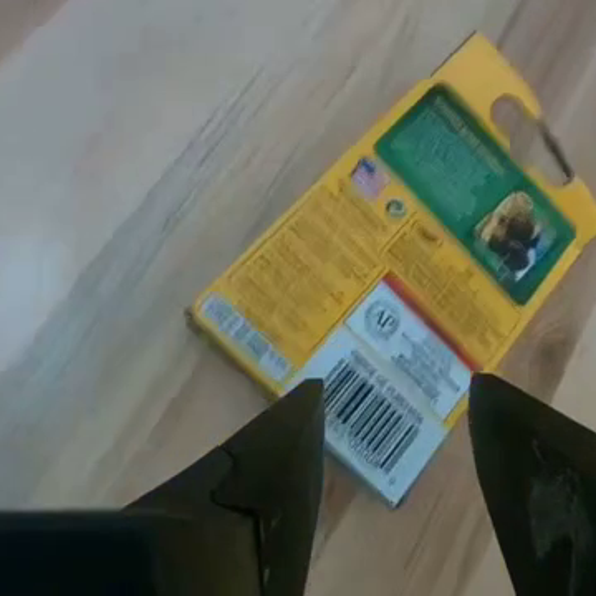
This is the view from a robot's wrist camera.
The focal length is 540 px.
How distant is the packet at pixel (x=399, y=298) from the gripper fingertips? Use centimetres. Roughly is fine.
=> Around 4 cm, I'd say.
